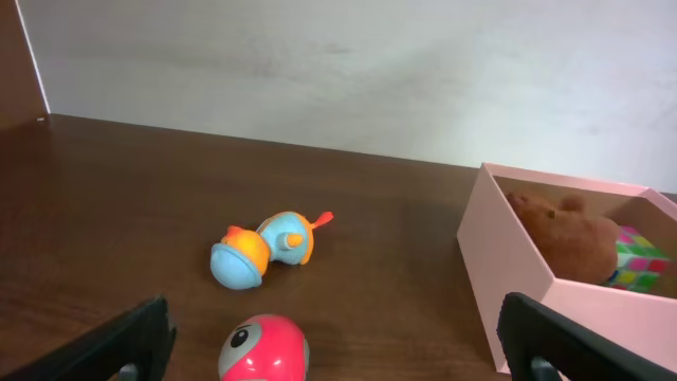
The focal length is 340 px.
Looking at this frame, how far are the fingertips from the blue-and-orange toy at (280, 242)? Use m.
0.242 m in a straight line.

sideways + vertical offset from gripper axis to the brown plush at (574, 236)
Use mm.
Move the gripper 225 mm right and 109 mm down.

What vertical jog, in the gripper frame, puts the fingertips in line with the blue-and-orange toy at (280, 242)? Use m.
Shift 0.117 m down.

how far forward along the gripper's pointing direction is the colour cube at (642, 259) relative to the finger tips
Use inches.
8.1 in.

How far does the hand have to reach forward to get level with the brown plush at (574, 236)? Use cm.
I'd say 20.2 cm.

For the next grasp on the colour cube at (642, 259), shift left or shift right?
Hmm, right.

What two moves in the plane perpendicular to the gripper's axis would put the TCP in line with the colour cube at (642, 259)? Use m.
In the gripper frame, pointing the fingers straight at the colour cube at (642, 259) calls for a shift of 0.305 m right and 0.139 m down.

